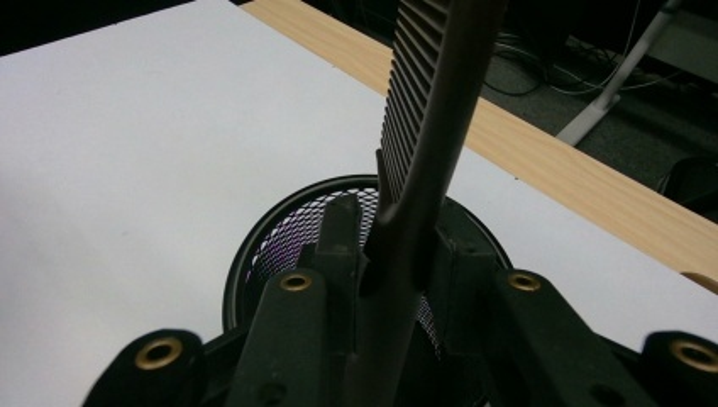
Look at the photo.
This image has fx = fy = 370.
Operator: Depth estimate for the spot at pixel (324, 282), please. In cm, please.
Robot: 7 cm
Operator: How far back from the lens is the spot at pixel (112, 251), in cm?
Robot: 22 cm
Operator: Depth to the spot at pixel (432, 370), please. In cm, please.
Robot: 18 cm
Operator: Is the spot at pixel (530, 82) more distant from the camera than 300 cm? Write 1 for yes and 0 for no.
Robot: 0
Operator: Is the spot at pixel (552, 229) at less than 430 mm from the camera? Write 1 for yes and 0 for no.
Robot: 1
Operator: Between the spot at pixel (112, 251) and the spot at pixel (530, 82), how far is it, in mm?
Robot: 1680 mm
